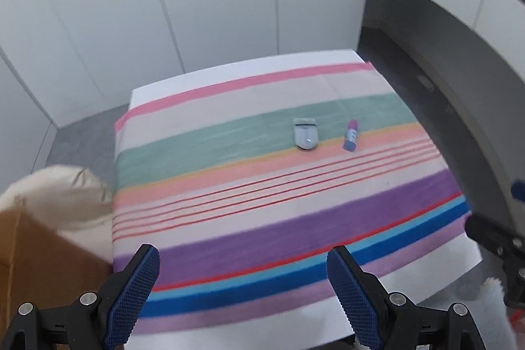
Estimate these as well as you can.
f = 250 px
### Is the purple-and-blue tube less or more of a hazard to an arm working on the left side of the view than to one on the right?
less

### Which way must the camera pan, right or left, for the purple-and-blue tube to arrive at the middle of the frame?
right

